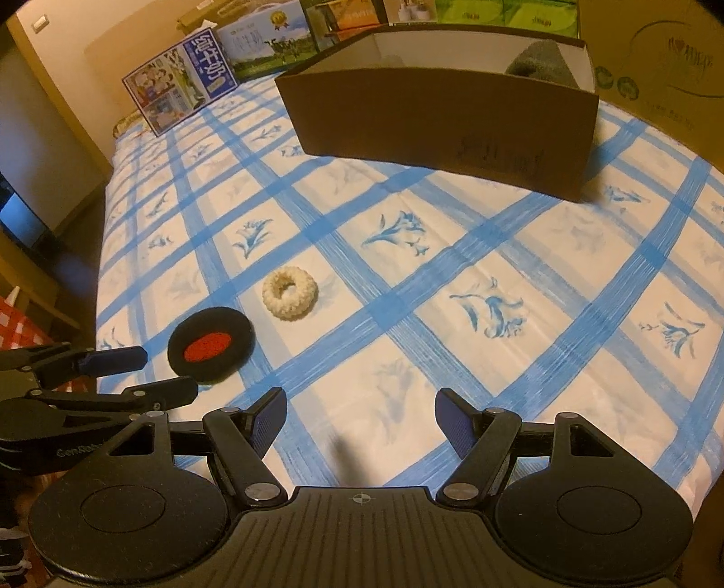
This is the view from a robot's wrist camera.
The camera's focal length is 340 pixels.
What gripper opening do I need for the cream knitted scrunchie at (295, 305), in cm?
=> 4.4 centimeters.
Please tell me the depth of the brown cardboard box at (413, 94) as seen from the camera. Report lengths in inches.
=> 10.4 inches.
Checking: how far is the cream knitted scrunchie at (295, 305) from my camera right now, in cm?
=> 26.3 centimeters.
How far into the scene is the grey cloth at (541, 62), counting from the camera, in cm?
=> 24.0 centimeters.
